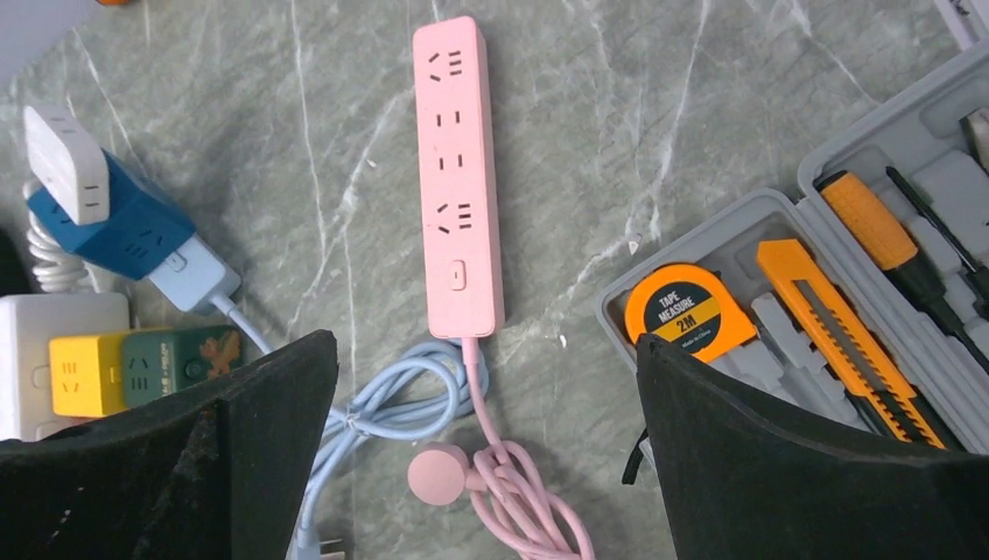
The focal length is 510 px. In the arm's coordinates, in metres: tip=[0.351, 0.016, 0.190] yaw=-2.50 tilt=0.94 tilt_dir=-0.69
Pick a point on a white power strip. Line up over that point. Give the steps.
White power strip: at (42, 315)
Going straight down, the gripper lands at: (585, 316)
Gap right in the picture ~ -0.391 m
Gap up in the picture ~ -0.004 m
Picture right, in the arm's axes = (cos(yaw), sin(yaw)) = (cos(-2.50), sin(-2.50)) = (-0.801, -0.598)
Picture up, in the arm's axes = (-sin(yaw), cos(yaw)) = (0.598, -0.801)
Move = gap right * picture right + gap up * picture up = -0.391 * (-0.801, -0.598) + (-0.004) * (0.598, -0.801) = (0.311, 0.237) m
New position = tip + move = (0.351, 0.016) + (0.311, 0.237) = (0.662, 0.253) m
Distance to move = sqrt(0.311**2 + 0.237**2) = 0.391 m
Lined up before moving (within 0.02 m)? 0.391 >= 0.02, so no
